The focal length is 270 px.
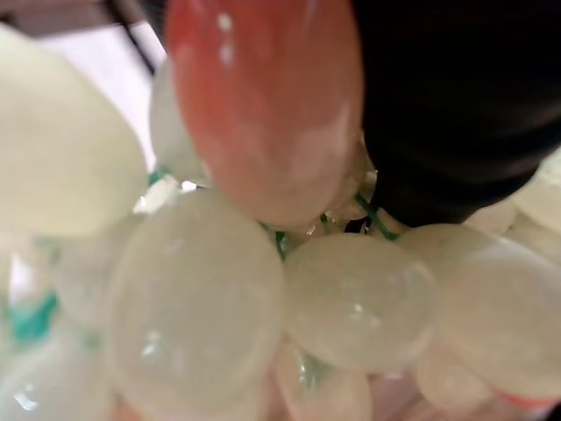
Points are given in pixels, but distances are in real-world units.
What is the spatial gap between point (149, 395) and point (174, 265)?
2.9cm

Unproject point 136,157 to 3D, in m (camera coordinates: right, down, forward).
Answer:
(-0.036, -0.017, 0.066)

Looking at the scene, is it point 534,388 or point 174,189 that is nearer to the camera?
point 534,388

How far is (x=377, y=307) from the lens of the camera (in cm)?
6.4

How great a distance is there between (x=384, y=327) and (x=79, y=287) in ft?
0.239

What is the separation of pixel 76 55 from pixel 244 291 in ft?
0.687

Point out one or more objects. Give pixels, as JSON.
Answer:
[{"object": "pale grapes", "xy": [202, 299]}]

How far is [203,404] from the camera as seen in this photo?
6.4cm

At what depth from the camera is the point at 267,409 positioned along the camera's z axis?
9.7cm

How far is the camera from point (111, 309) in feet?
0.214

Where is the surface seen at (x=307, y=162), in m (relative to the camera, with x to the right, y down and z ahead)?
(0.005, -0.015, 0.065)

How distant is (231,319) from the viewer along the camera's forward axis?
2.55 inches

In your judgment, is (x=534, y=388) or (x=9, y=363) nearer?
(x=534, y=388)

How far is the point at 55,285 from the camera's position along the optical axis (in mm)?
79

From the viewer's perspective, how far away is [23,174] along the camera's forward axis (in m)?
0.061

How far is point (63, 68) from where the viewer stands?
0.317 feet

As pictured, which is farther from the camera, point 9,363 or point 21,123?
point 9,363
